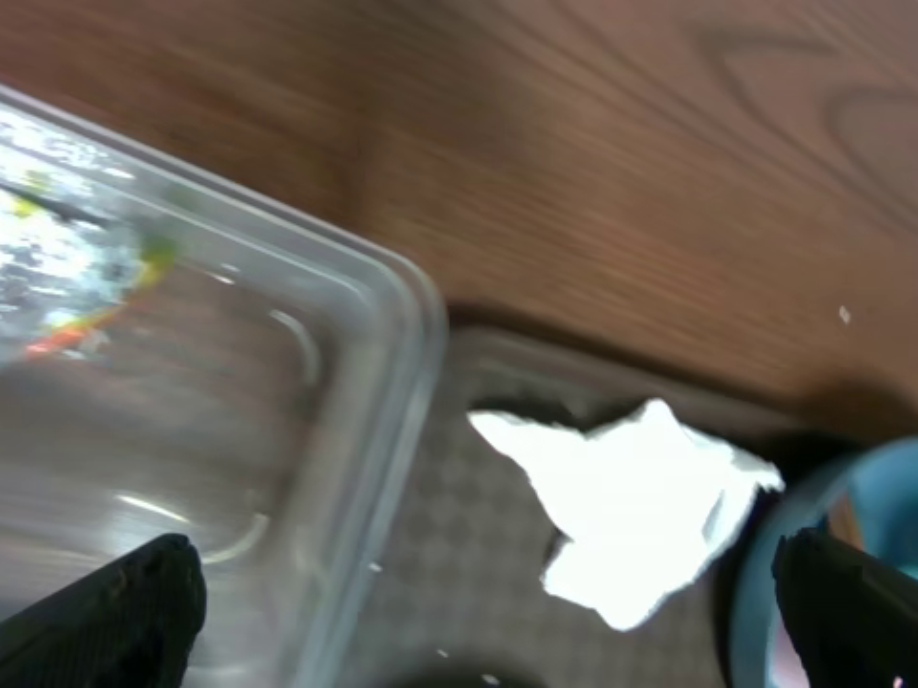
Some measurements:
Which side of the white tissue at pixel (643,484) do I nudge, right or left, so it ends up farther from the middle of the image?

Left.

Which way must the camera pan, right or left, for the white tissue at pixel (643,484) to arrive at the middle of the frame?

Right.

